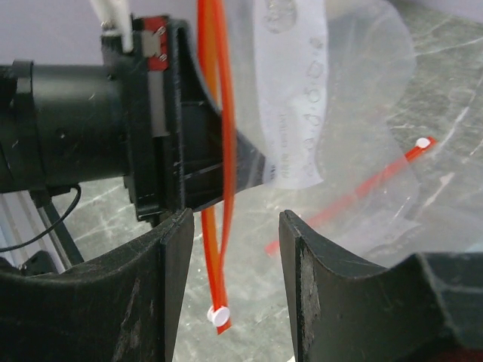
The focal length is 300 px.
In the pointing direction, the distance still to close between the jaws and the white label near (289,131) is 7.8 cm.
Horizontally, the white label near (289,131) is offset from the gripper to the right.
